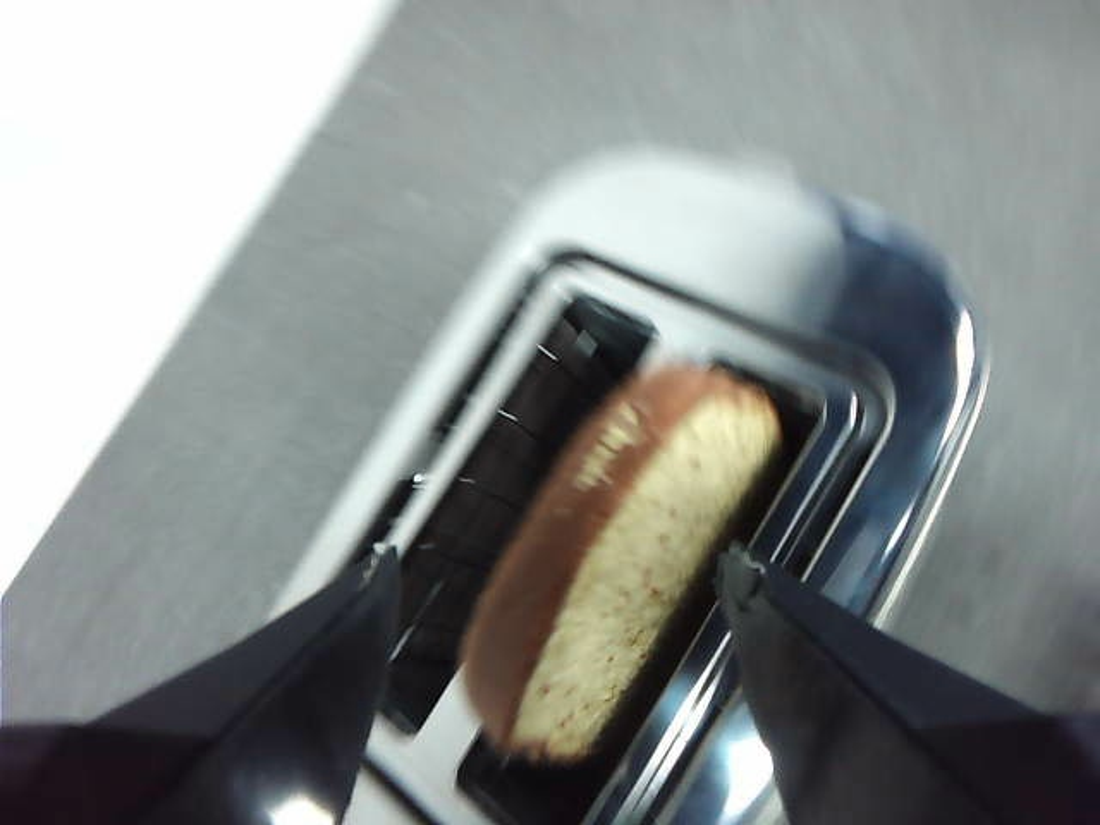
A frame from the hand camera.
Input: Can u tell how long the bread is
Output: 0.104 m
Input: depth of the toaster
Output: 0.241 m
Input: How far from the camera would you say the bread is?
Output: 0.174 m
